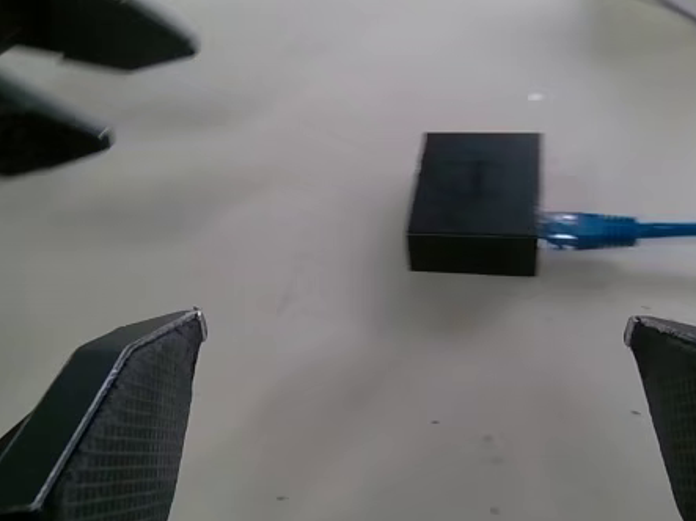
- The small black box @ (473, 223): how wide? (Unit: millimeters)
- 38 mm
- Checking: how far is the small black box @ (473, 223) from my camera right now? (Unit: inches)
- 7.3 in
